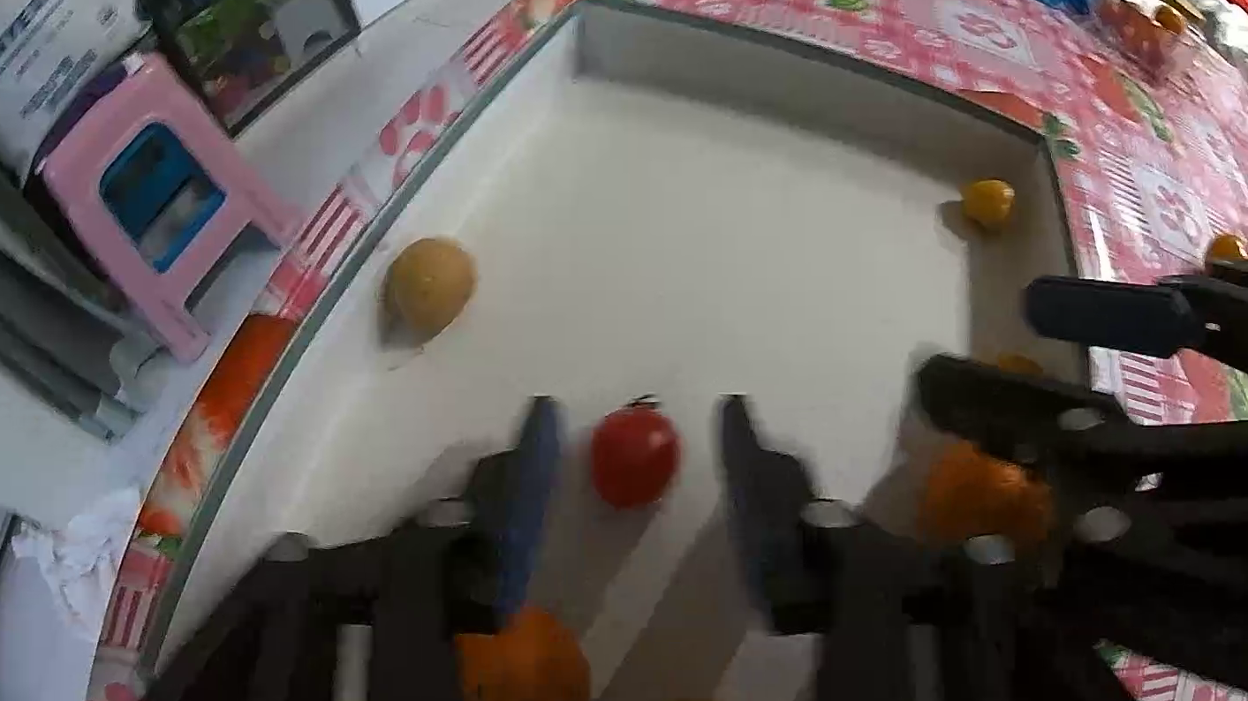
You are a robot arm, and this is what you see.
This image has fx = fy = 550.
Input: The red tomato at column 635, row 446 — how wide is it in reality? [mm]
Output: 21 mm
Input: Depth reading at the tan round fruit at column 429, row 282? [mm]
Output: It's 149 mm away.
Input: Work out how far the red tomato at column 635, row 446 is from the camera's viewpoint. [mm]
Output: Estimated at 123 mm.
